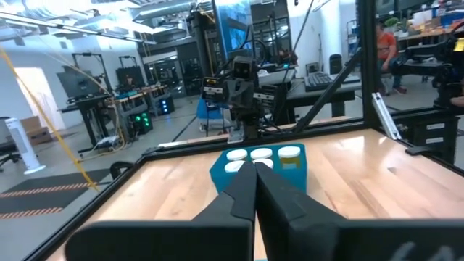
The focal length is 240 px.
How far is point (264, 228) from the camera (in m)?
0.086
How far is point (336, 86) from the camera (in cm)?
68.5
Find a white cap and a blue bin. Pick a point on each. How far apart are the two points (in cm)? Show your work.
White cap: at (262, 153), depth: about 49.3 cm
Blue bin: at (295, 176), depth: about 40.7 cm
Offset in the image plane: about 5.8 cm
Depth offset = 49.3 - 40.7 = 8.6 cm
Distance = sqrt(offset in the image plane^2 + depth offset^2) = sqrt(5.8^2 + 8.6^2) = 10.4 cm
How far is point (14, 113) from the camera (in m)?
4.557
